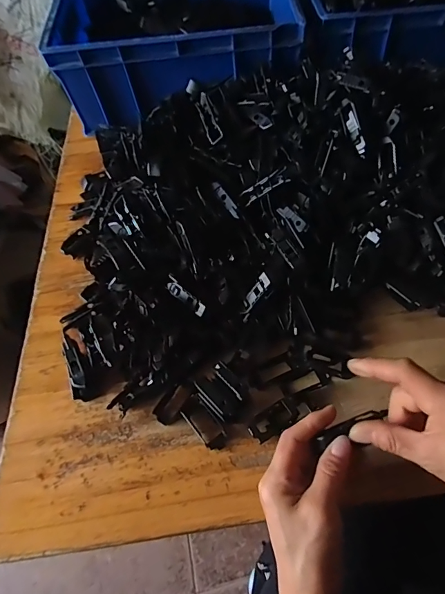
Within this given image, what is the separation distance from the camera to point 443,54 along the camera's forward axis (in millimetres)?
560

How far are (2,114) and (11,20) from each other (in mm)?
302

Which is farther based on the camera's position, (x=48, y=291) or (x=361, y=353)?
(x=48, y=291)

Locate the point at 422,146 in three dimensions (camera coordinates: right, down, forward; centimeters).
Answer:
(21.7, -16.0, 40.3)

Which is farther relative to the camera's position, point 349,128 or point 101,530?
point 349,128

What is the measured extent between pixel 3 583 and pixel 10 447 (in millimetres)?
850

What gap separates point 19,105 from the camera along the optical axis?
1.277m

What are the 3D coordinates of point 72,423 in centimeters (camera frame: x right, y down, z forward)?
(-13.9, 12.1, 37.9)

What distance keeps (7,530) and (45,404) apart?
108mm

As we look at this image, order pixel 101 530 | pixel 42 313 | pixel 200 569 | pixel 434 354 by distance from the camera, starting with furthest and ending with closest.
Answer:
pixel 200 569 > pixel 42 313 > pixel 434 354 > pixel 101 530

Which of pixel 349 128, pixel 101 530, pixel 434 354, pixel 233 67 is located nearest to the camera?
pixel 101 530

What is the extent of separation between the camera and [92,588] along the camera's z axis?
91.0 centimetres

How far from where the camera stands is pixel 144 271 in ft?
1.406

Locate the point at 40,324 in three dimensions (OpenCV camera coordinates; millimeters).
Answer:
(-197, 33, 450)

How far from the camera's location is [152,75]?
0.565 meters

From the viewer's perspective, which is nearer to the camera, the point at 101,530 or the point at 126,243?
the point at 101,530

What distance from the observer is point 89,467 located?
35.3cm

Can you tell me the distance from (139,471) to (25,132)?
1.283m

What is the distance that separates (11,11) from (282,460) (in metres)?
1.562

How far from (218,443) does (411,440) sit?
166mm

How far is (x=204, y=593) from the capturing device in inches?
34.53

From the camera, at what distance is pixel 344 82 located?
0.424 meters

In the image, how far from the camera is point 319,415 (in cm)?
29.2
